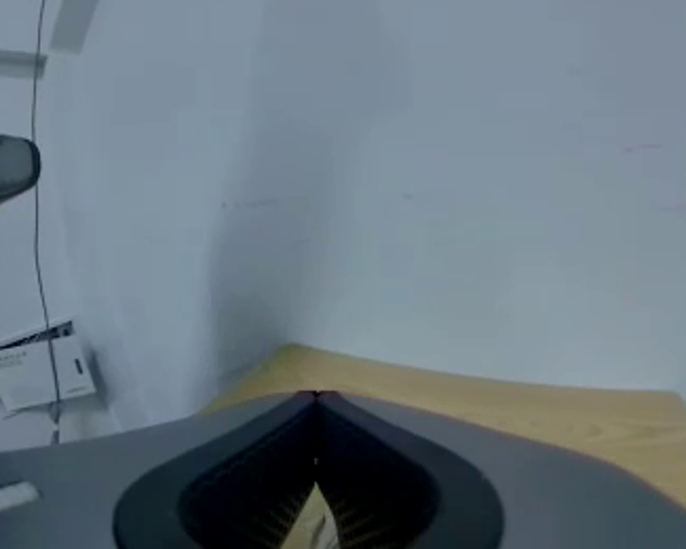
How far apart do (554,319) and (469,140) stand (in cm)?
24.6

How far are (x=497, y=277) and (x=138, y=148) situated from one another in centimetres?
75.6

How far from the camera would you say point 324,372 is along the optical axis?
0.47 metres

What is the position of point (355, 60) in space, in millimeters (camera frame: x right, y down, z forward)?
(21, -285, 368)

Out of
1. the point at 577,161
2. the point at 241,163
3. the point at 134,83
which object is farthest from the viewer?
the point at 134,83

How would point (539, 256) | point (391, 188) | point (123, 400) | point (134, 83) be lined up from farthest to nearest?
1. point (123, 400)
2. point (134, 83)
3. point (391, 188)
4. point (539, 256)

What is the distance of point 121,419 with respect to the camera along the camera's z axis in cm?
89.9

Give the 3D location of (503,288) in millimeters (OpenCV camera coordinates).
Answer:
(203, 20, 385)

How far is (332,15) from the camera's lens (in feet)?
1.17

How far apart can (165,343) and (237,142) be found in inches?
22.42

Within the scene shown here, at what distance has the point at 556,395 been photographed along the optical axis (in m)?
0.37

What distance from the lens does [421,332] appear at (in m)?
0.45

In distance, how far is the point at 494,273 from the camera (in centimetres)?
38.3

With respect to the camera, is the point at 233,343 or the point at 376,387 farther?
the point at 233,343

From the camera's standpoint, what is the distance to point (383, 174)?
40.6 centimetres

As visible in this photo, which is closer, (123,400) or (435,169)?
(435,169)

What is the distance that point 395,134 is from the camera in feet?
1.25

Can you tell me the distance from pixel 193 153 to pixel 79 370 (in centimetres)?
72.3

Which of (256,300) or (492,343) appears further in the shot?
(256,300)

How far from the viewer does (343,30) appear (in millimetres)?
359

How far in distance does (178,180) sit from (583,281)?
2.286 feet

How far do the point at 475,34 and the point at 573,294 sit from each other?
1.086 feet

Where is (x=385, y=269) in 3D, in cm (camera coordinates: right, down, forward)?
(6.0, -0.7, 44.7)
